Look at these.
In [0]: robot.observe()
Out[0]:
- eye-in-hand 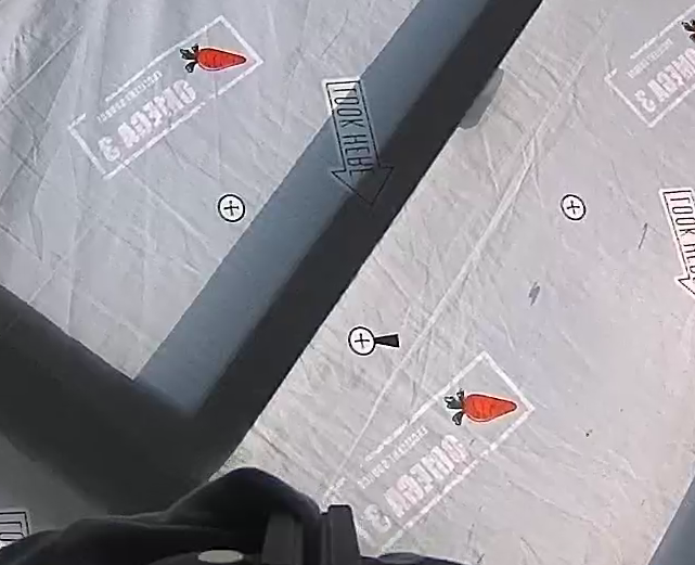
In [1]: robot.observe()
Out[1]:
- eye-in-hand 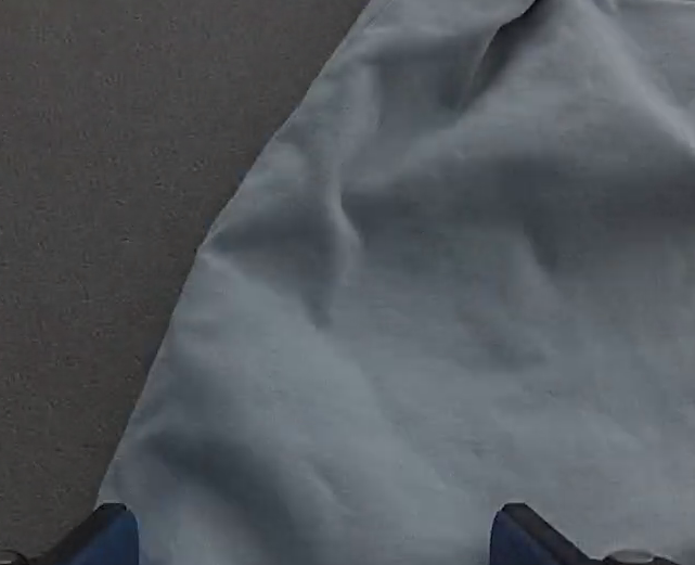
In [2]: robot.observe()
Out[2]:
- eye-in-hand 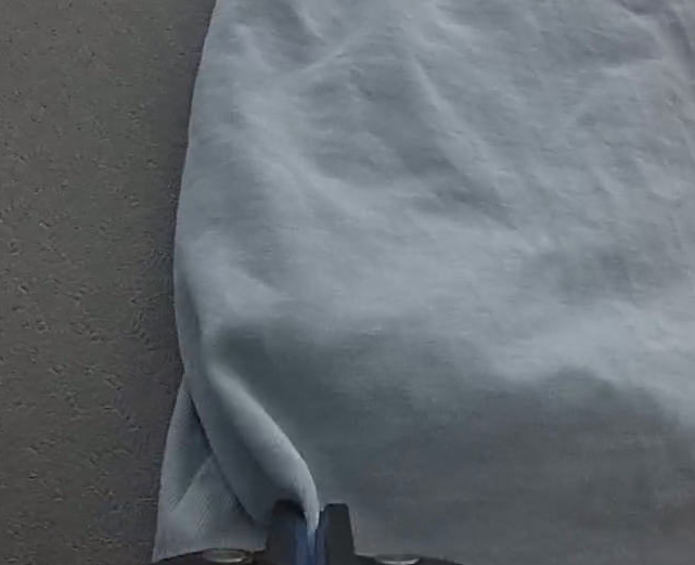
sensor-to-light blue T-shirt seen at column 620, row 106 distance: 0.249 m
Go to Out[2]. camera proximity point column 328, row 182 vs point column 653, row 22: Point column 328, row 182
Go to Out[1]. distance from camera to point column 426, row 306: 0.194 m
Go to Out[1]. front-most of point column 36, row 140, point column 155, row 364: Point column 155, row 364
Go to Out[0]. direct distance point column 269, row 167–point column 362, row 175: 0.097 m
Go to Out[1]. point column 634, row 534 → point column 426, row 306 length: 0.072 m
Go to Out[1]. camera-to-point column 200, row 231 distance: 0.203 m
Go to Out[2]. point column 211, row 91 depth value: 0.216 m
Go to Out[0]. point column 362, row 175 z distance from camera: 0.838 m
